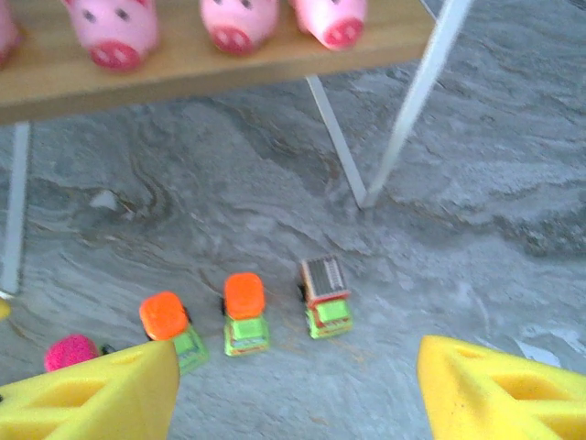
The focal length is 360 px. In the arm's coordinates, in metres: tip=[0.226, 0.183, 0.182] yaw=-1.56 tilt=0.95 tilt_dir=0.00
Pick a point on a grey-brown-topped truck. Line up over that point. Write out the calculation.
Grey-brown-topped truck: pixel (328, 295)
Going straight down, the gripper lands at: (294, 395)
Error right in the image: about 0.024 m
Error up in the image: about 0.058 m
Image right, in the arm's axes = (cos(yaw), sin(yaw)) = (cos(-1.56), sin(-1.56)) = (0.011, -1.000)
Image up, in the arm's axes = (-sin(yaw), cos(yaw)) = (1.000, 0.011)
Move = error right * image right + error up * image up = 0.024 * (0.011, -1.000) + 0.058 * (1.000, 0.011) = (0.058, -0.023) m
Goal = tip + move = (0.226, 0.183) + (0.058, -0.023) = (0.284, 0.160) m
Distance to move = sqrt(0.058^2 + (-0.023)^2) = 0.062 m
Lined up already (within 0.02 m)? 0.062 >= 0.02, so no
